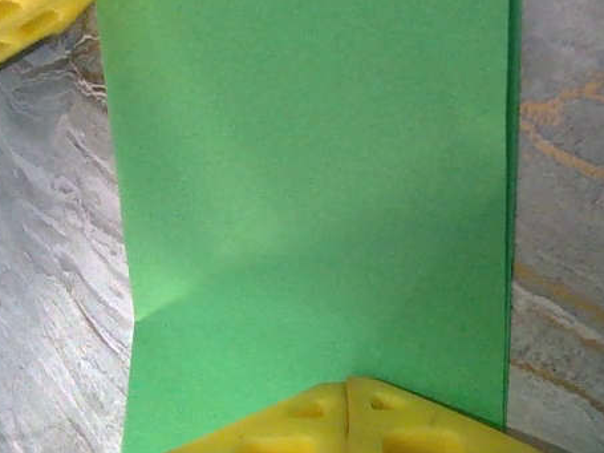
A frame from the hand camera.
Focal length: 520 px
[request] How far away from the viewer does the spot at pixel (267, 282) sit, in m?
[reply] 0.103m
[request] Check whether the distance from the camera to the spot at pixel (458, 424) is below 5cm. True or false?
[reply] False
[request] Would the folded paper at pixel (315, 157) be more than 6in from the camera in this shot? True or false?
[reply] False
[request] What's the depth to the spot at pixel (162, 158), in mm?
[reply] 118mm
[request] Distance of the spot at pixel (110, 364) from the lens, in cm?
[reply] 16.4cm
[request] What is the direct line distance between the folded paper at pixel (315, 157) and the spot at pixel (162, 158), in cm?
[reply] 4.5cm
